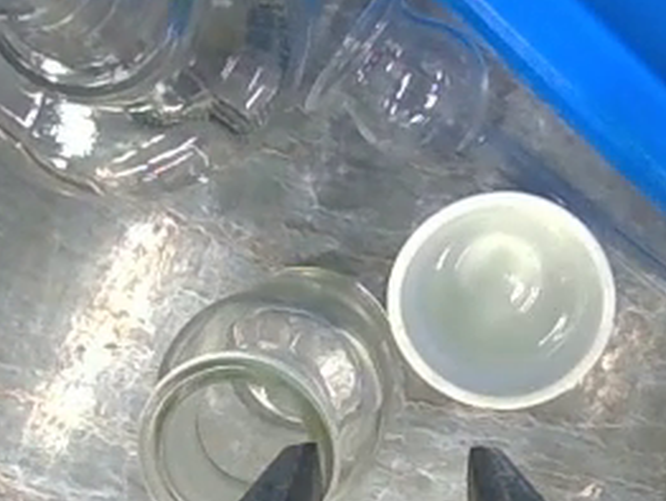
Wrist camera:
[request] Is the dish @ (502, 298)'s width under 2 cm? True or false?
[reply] False
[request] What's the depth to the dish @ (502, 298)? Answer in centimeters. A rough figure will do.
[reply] 22
